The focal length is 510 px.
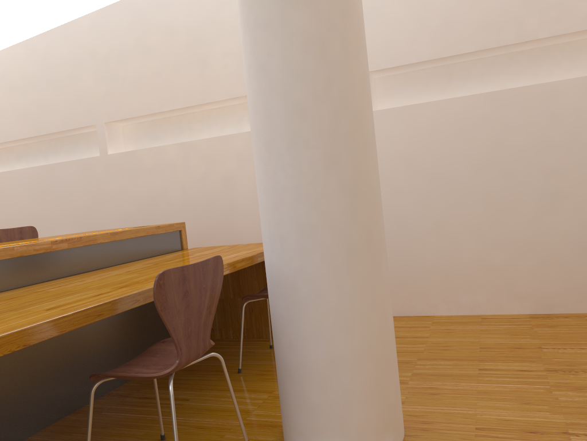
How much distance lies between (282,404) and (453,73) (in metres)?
2.55

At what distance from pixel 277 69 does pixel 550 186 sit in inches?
85.4

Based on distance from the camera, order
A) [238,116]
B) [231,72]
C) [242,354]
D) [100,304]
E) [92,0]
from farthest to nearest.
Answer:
[92,0]
[238,116]
[231,72]
[242,354]
[100,304]

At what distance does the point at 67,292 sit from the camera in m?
1.84

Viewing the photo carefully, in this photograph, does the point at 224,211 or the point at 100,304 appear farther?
the point at 224,211

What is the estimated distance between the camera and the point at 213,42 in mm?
3763

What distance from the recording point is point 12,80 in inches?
177

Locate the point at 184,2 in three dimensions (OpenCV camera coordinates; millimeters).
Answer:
(-817, -1636, 3823)

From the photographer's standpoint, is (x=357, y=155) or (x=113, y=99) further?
(x=113, y=99)

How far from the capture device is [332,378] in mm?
1598

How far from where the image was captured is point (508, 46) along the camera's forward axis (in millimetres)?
3094

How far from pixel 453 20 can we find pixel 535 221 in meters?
1.34

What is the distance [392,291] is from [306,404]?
1899 millimetres

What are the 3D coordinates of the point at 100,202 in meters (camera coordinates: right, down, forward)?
(-1.61, -0.15, 4.25)

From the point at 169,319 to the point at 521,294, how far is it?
244 centimetres

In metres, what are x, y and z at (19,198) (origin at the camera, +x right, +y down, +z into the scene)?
(-2.46, -0.19, 4.57)

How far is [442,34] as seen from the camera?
319 cm

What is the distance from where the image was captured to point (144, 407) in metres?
2.27

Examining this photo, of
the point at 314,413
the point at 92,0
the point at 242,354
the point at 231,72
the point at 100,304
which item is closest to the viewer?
the point at 100,304

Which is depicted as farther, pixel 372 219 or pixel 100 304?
pixel 372 219

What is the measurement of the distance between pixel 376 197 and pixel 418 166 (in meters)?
1.73

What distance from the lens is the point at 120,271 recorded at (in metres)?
2.36

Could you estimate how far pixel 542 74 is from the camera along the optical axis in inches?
126
